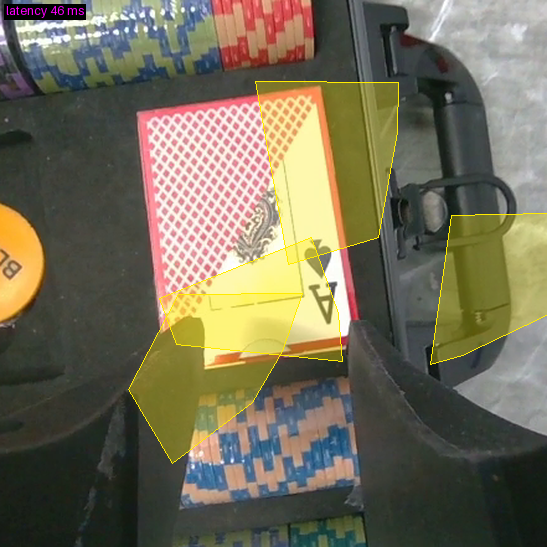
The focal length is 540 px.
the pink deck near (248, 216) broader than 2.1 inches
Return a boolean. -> true
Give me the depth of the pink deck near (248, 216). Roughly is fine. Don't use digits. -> seven inches
